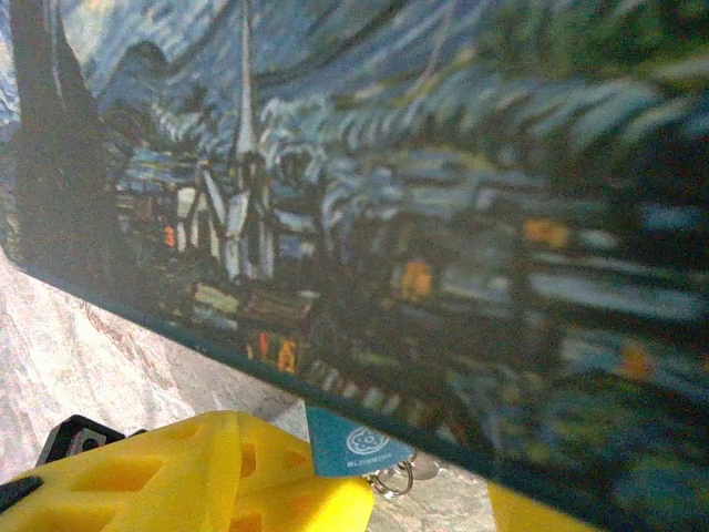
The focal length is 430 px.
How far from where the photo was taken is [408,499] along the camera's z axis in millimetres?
128

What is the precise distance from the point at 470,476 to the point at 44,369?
0.345 metres

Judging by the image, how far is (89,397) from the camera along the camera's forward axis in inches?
10.93

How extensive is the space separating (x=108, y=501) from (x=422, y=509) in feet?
0.305

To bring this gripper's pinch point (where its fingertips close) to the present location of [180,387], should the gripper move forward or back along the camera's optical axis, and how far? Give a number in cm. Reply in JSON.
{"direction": "forward", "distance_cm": 11.1}

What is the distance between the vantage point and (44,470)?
0.068 meters

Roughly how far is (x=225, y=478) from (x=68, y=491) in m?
0.028

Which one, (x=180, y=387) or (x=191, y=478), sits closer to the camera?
(x=191, y=478)

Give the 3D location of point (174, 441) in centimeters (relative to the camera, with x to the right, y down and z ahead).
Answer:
(-3.3, 3.1, 7.7)

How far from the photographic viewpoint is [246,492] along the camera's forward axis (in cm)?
8.3

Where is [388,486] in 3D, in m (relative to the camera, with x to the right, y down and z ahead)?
(0.010, 0.068, 0.132)

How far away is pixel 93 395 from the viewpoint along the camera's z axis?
272 millimetres

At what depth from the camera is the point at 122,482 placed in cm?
7.3

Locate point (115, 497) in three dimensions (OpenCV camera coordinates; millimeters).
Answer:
(-34, 33, 60)

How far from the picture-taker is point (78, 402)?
0.950 feet

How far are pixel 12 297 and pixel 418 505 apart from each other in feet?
1.293

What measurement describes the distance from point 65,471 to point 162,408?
16.5cm

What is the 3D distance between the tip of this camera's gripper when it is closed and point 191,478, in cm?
3.7

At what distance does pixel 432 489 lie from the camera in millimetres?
122

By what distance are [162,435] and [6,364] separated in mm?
430

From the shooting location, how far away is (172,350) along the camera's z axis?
206mm
